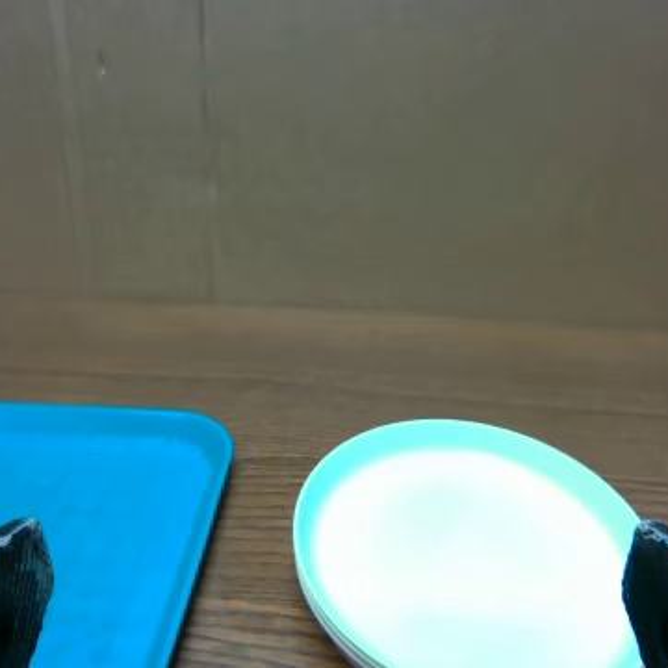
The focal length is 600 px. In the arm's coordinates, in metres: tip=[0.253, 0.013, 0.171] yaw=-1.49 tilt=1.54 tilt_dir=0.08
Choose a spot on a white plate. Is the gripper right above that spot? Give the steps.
White plate: pixel (464, 529)
Going straight down, the gripper lands: below the picture
Gap right in the picture ≈ 0.076 m
Gap up in the picture ≈ 0.178 m
Picture right, in the arm's axes = (cos(yaw), sin(yaw)) = (cos(-1.49), sin(-1.49)) = (0.081, -0.997)
Picture up, in the arm's axes = (-sin(yaw), cos(yaw)) = (0.997, 0.081)
Move = gap right × picture right + gap up × picture up = 0.076 × (0.081, -0.997) + 0.178 × (0.997, 0.081) = (0.184, -0.061) m
Target = tip + move = (0.253, 0.013) + (0.184, -0.061) = (0.437, -0.048) m
Distance to move = √(0.184² + (-0.061)²) = 0.194 m
Lined up (within 0.02 m)? 0.194 ≥ 0.02, so no
